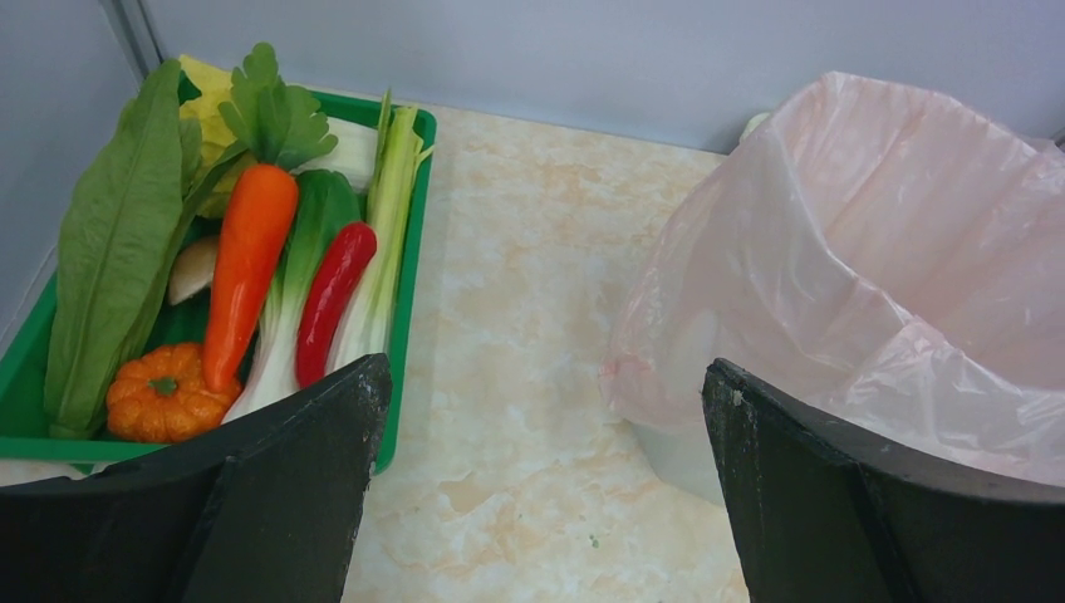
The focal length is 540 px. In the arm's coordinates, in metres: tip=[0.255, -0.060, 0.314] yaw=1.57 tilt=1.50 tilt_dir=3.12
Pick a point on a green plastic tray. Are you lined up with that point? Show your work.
Green plastic tray: at (415, 251)
Where the gripper would land if it went straight down: (444, 568)
Error right in the image ~ -0.054 m
Error up in the image ~ 0.233 m
Image right, in the arm's axes = (cos(yaw), sin(yaw)) = (cos(1.57), sin(1.57)) = (0.001, 1.000)
Image up, in the arm's axes = (-sin(yaw), cos(yaw)) = (-1.000, 0.001)
Move = error right * image right + error up * image up = -0.054 * (0.001, 1.000) + 0.233 * (-1.000, 0.001) = (-0.233, -0.054) m
New position = tip + move = (0.255, -0.060) + (-0.233, -0.054) = (0.022, -0.114) m
Distance to move = sqrt((-0.233)**2 + (-0.054)**2) = 0.239 m
Lined up (within 0.02 m)? 0.239 >= 0.02, so no
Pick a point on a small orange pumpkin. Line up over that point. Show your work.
Small orange pumpkin: at (163, 392)
Where the gripper would land if it went straight down: (444, 568)
Error right in the image ~ -0.197 m
Error up in the image ~ 0.086 m
Image right, in the arm's axes = (cos(yaw), sin(yaw)) = (cos(1.57), sin(1.57)) = (0.001, 1.000)
Image up, in the arm's axes = (-sin(yaw), cos(yaw)) = (-1.000, 0.001)
Move = error right * image right + error up * image up = -0.197 * (0.001, 1.000) + 0.086 * (-1.000, 0.001) = (-0.086, -0.197) m
New position = tip + move = (0.255, -0.060) + (-0.086, -0.197) = (0.169, -0.257) m
Distance to move = sqrt((-0.086)**2 + (-0.197)**2) = 0.215 m
Lined up already (within 0.02 m)? 0.215 >= 0.02, so no
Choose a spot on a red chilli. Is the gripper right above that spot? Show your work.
Red chilli: at (329, 299)
Where the gripper would land if it went straight down: (444, 568)
Error right in the image ~ -0.107 m
Error up in the image ~ 0.160 m
Image right, in the arm's axes = (cos(yaw), sin(yaw)) = (cos(1.57), sin(1.57)) = (0.001, 1.000)
Image up, in the arm's axes = (-sin(yaw), cos(yaw)) = (-1.000, 0.001)
Move = error right * image right + error up * image up = -0.107 * (0.001, 1.000) + 0.160 * (-1.000, 0.001) = (-0.160, -0.107) m
New position = tip + move = (0.255, -0.060) + (-0.160, -0.107) = (0.095, -0.167) m
Distance to move = sqrt((-0.160)**2 + (-0.107)**2) = 0.192 m
Lined up (within 0.02 m)? 0.192 >= 0.02, so no
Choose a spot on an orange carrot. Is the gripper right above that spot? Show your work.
Orange carrot: at (251, 270)
Where the gripper would land if it went straight down: (444, 568)
Error right in the image ~ -0.160 m
Error up in the image ~ 0.169 m
Image right, in the arm's axes = (cos(yaw), sin(yaw)) = (cos(1.57), sin(1.57)) = (0.001, 1.000)
Image up, in the arm's axes = (-sin(yaw), cos(yaw)) = (-1.000, 0.001)
Move = error right * image right + error up * image up = -0.160 * (0.001, 1.000) + 0.169 * (-1.000, 0.001) = (-0.169, -0.160) m
New position = tip + move = (0.255, -0.060) + (-0.169, -0.160) = (0.086, -0.220) m
Distance to move = sqrt((-0.169)**2 + (-0.160)**2) = 0.233 m
Lined up (within 0.02 m)? 0.233 >= 0.02, so no
